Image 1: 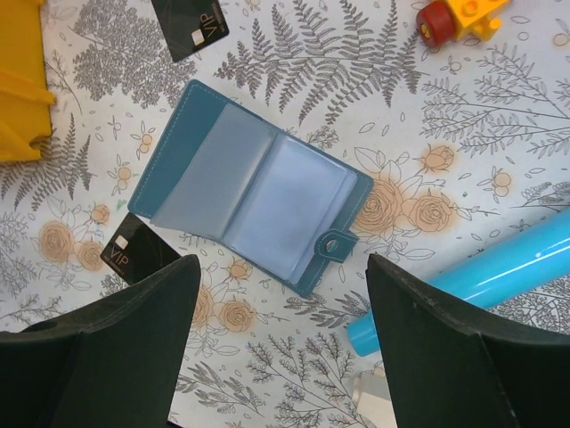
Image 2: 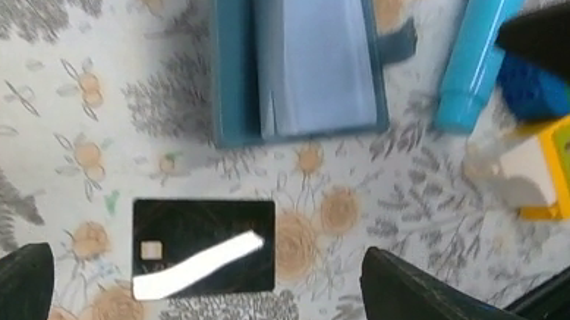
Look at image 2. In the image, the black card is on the left.
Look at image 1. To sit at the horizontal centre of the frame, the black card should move right.
